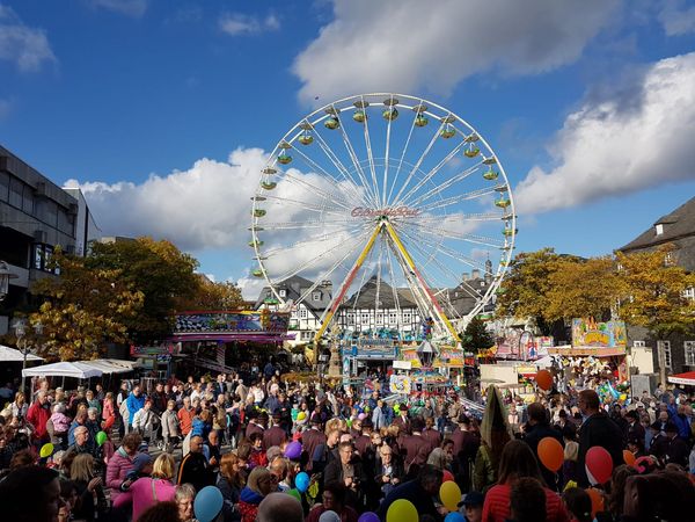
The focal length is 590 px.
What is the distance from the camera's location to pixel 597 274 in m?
47.9

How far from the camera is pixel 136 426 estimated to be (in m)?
13.0

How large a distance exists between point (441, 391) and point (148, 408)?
38.2 feet

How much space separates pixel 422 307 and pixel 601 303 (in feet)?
61.9

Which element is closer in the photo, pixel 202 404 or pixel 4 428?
pixel 4 428

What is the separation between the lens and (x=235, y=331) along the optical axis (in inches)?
1474

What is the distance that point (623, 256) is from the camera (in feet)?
123

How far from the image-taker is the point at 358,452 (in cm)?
767

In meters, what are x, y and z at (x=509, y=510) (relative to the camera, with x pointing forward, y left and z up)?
(4.12, -1.12, -1.74)

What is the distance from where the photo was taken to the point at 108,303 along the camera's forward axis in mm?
29703

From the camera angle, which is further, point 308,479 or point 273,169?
point 273,169

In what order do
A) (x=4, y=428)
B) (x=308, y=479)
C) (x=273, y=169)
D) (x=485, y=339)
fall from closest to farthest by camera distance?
(x=308, y=479)
(x=4, y=428)
(x=273, y=169)
(x=485, y=339)

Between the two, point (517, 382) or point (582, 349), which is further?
point (582, 349)

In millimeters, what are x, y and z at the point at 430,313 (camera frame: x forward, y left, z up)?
(36094, -5043, -3209)

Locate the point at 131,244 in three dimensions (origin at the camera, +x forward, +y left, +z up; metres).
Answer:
(39.25, 14.30, 1.11)

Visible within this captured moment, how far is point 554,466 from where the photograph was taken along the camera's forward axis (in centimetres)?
634

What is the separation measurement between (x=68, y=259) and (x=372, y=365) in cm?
2524

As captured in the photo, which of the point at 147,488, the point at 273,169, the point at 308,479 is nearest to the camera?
the point at 147,488

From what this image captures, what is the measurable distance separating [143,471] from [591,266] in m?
46.8

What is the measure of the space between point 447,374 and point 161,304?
21106 mm

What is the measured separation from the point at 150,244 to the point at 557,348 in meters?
32.5

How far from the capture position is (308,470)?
838 cm

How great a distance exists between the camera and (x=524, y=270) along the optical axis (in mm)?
52875
